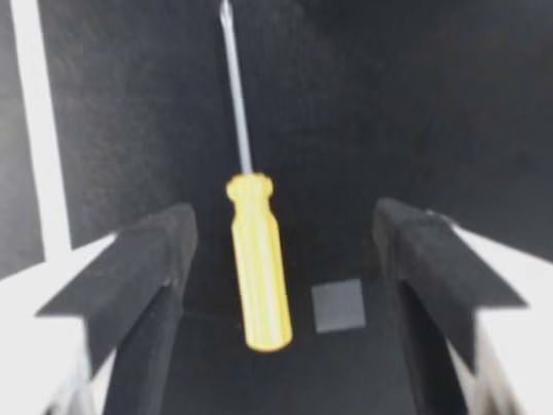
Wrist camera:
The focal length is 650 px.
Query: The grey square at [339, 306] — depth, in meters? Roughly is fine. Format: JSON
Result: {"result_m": 0.27}
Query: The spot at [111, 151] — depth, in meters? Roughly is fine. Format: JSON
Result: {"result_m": 0.27}
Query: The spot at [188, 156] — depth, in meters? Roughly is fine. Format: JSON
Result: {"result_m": 0.27}
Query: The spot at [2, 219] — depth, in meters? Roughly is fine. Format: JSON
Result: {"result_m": 0.26}
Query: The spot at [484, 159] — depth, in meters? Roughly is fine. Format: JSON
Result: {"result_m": 0.27}
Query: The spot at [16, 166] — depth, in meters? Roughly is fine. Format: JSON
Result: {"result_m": 0.26}
